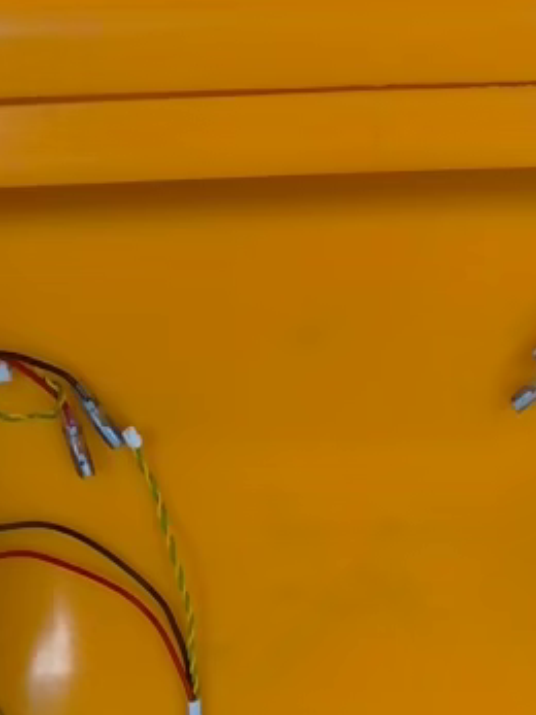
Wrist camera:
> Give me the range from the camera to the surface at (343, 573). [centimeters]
26.2cm
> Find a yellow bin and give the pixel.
(353, 116)
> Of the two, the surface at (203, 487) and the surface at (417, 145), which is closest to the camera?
the surface at (417, 145)
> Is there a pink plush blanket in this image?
no
